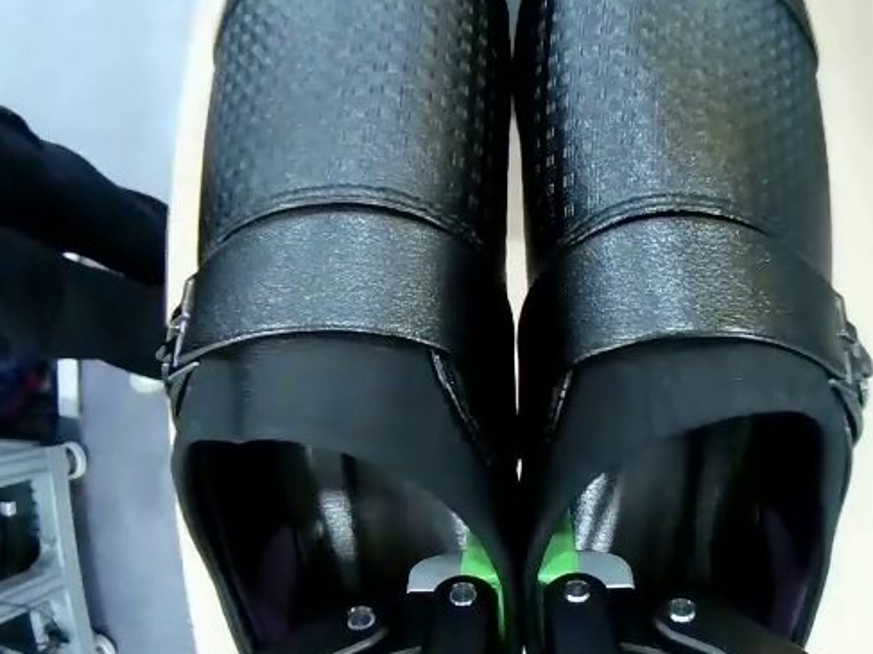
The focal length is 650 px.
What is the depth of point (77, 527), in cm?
133.4
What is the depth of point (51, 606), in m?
1.142
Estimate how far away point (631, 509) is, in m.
0.142
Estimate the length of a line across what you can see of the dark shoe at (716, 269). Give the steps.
Actual size ~ 6.5 cm
Edge pixels: (531, 272), (828, 268)
Size in pixels = sqrt((828 - 531)**2 + (272 - 268)**2) = 297 px
